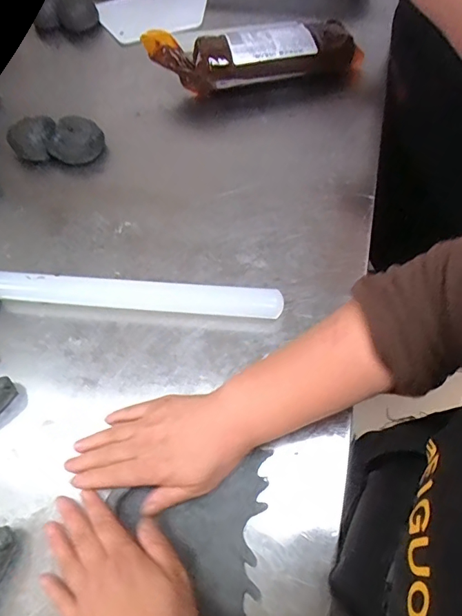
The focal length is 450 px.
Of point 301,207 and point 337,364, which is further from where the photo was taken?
point 301,207

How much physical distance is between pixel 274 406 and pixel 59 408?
226 mm

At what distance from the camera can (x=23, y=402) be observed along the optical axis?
1.507 feet

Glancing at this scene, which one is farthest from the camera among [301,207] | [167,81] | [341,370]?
[167,81]

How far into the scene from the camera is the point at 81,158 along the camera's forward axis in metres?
0.581

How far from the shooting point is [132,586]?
34.0cm

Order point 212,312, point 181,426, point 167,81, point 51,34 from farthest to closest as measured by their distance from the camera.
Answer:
point 51,34 > point 167,81 > point 212,312 > point 181,426

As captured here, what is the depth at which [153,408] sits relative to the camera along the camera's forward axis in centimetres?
40.8

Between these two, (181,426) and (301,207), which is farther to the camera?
(301,207)

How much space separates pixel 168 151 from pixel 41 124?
164mm

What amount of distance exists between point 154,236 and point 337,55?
358 millimetres

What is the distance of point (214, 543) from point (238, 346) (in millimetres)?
182

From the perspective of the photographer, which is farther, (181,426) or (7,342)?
(7,342)

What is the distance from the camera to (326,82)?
24.68 inches

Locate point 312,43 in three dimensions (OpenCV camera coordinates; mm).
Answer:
(110, -357, 609)

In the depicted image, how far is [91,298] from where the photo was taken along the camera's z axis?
49.6 cm

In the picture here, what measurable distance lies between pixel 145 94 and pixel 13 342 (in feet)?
1.308

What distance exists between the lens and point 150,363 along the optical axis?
0.466m

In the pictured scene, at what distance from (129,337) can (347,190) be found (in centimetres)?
31.5

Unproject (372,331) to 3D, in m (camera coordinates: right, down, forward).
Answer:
(0.102, 0.017, 0.327)

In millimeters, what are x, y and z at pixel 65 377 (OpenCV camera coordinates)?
(-171, 72, 470)

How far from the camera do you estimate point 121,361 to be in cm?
46.9

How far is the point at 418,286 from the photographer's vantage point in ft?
1.006
